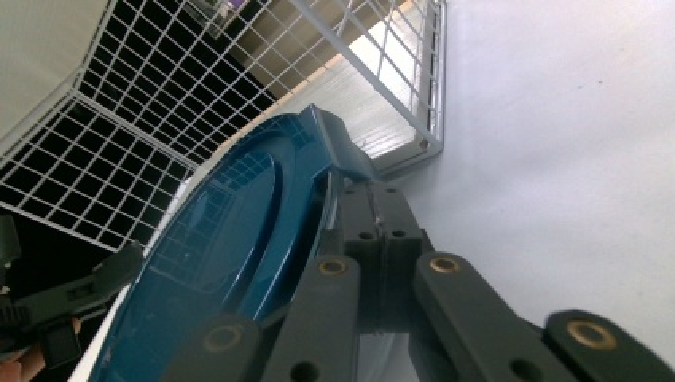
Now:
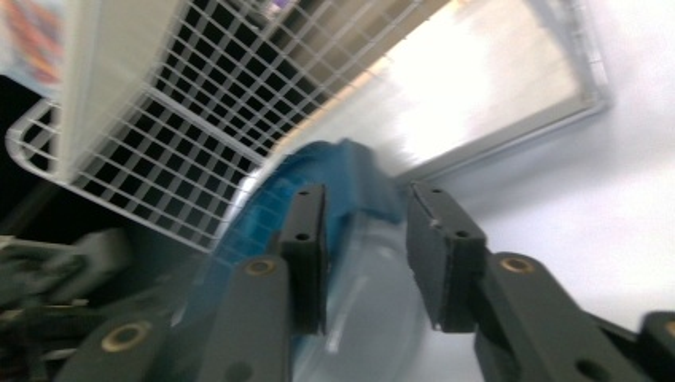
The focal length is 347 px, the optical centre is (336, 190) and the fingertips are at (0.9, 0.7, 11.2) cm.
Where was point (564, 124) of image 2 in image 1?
[410, 164]
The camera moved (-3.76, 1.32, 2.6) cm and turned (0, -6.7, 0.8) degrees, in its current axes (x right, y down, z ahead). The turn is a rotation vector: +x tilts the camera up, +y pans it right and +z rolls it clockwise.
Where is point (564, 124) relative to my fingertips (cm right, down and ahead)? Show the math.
Match in image 1: (410, 164)
Lens distortion: small
Without the rotation = (410, 164) rotated by (0, 6.7, -0.8) degrees = (453, 162)
Shift in x = 453 − 564 = -111 px
Pixels from centre = 453 − 336 = 117 px
Depth = (focal length × move right − pixels from centre × move ahead) / shift = (347 × (-3.76) − 117 × 2.6) / (-111) = (-1304.72 − 304.2) / (-111) = -1608.92 / (-111) = 14.5 cm
Right of the camera = (x − centre x) × depth / focal length = (564 − 336) × 14.5 / 347 = 9.5 cm
Down from the camera = (y − centre y) × depth / focal length = (124 − 190) × 14.5 / 347 = -2.8 cm
Offset = (right, down, depth) − fingertips = (9.5, -2.8, 14.5) − (0.9, 0.7, 11.2) = (8.6, -3.5, 3.3) cm
Between the fingers? no
